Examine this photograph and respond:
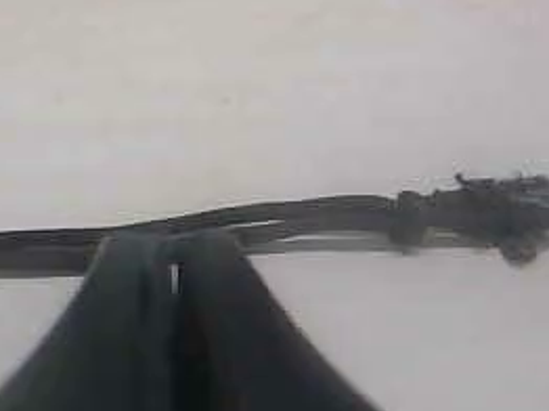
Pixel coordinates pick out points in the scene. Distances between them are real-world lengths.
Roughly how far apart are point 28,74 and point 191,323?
430 millimetres

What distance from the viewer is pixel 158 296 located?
9.9 cm

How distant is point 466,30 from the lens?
1.785ft

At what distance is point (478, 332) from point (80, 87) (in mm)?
226

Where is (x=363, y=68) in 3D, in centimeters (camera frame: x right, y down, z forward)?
(4.4, -6.8, 51.4)

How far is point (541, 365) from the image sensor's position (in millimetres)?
372

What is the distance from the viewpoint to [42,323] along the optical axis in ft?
1.242

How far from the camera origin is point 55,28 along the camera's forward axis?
54.1cm

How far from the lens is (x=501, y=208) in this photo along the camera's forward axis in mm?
430

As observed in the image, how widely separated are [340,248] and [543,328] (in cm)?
7.9

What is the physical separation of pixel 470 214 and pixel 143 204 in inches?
5.24

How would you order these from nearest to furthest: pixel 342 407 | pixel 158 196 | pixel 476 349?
pixel 342 407
pixel 476 349
pixel 158 196

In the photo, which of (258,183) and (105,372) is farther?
(258,183)

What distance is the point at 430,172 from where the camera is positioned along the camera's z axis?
45.1 cm

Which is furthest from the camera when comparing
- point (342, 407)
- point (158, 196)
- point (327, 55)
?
point (327, 55)

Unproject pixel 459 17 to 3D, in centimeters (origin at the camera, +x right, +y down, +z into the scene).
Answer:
(9.9, -10.0, 55.3)

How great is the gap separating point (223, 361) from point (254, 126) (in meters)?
0.389

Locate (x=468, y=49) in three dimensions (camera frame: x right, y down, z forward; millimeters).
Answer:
(98, -79, 529)

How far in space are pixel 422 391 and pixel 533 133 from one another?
0.162 m

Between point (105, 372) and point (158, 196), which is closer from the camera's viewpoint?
point (105, 372)

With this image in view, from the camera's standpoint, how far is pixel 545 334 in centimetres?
38.3

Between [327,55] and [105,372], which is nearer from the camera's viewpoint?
[105,372]

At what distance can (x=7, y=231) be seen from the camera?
41.4 cm
